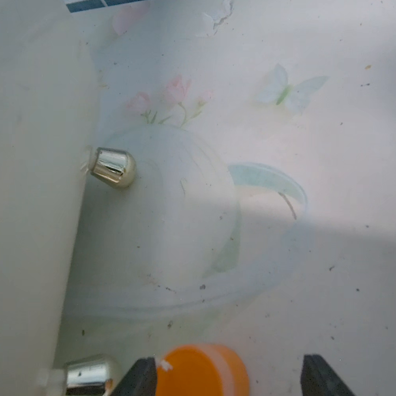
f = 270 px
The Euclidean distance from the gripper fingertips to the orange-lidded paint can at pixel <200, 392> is 1.2 centimeters.
